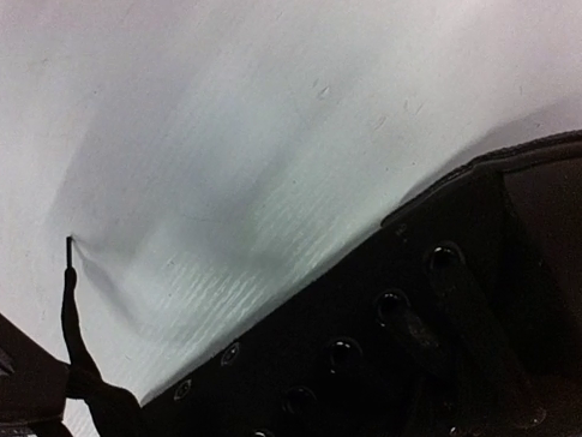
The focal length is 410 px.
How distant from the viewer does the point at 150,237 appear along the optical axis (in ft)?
0.559

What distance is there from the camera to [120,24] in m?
0.180

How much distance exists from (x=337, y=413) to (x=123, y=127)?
0.151m

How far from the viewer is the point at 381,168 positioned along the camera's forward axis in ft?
0.445

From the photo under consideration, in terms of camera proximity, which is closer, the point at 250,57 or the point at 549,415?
the point at 549,415

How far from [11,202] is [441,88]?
237 millimetres

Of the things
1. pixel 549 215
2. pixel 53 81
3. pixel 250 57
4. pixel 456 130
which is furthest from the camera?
pixel 53 81

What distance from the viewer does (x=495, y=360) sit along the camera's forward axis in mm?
79

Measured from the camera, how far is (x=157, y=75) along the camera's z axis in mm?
170

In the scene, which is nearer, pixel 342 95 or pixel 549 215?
pixel 549 215

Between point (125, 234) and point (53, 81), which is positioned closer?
point (125, 234)

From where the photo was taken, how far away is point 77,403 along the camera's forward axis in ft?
0.642

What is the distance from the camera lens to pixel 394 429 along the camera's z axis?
0.290 feet

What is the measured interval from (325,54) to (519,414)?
0.130 metres

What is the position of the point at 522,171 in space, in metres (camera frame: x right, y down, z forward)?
(0.053, -0.012, 0.085)

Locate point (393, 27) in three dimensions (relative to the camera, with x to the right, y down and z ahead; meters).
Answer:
(0.035, -0.068, 0.133)

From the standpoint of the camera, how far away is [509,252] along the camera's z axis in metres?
0.080

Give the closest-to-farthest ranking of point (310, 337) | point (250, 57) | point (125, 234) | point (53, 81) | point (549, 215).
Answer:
point (549, 215) < point (310, 337) < point (250, 57) < point (125, 234) < point (53, 81)

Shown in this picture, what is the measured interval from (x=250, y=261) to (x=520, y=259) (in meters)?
0.099

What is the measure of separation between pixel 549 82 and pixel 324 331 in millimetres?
108

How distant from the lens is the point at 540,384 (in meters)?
0.079

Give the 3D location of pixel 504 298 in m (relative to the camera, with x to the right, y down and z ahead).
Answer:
(0.046, 0.017, 0.080)
